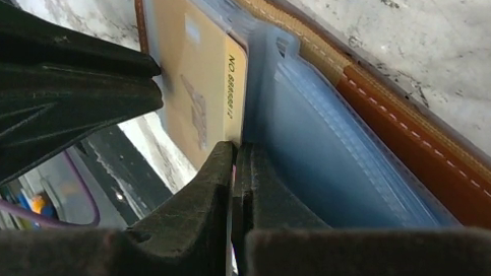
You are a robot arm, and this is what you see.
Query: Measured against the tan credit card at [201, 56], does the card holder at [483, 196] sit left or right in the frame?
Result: right
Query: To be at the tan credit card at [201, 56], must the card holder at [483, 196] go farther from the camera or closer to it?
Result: farther
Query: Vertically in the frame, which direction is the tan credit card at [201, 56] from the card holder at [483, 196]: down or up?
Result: up
